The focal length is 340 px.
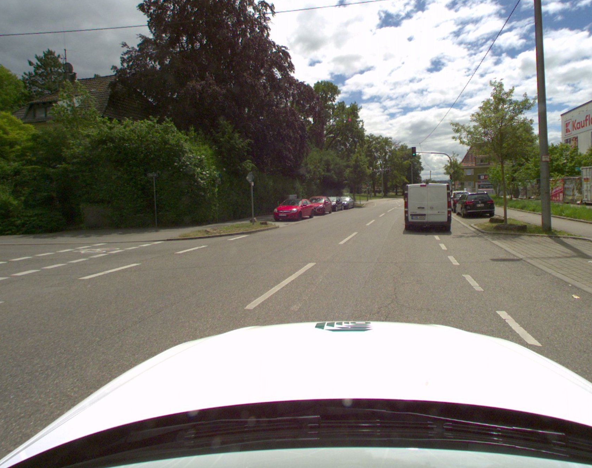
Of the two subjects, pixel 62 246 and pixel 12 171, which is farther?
pixel 12 171

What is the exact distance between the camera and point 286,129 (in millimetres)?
25779

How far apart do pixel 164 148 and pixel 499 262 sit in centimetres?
1725

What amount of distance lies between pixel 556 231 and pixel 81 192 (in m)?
21.1

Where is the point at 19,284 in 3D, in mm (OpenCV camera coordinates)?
(-5595, 949, 7951)

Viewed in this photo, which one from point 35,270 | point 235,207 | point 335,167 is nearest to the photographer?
point 35,270

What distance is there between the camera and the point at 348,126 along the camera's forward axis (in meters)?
49.0

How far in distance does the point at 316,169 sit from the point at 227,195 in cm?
1643

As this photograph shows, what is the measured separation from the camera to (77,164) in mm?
18326

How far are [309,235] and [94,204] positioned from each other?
468 inches

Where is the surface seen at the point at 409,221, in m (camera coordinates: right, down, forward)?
(4.52, -0.48, 12.98)

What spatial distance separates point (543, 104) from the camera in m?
10.0

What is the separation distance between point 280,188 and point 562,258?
78.5 feet

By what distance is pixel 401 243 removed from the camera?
10208mm

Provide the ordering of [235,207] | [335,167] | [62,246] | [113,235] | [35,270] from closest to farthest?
[35,270] → [62,246] → [113,235] → [235,207] → [335,167]

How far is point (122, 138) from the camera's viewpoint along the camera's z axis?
18.0 meters

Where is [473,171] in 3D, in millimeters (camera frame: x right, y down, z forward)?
(39789, -13524, 70389)

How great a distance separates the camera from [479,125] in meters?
12.9

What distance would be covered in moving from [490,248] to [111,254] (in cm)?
1110

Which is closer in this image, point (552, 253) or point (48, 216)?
point (552, 253)

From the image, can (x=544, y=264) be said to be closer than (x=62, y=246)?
Yes

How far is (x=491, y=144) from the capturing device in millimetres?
12607

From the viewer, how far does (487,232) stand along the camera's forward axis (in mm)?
11796
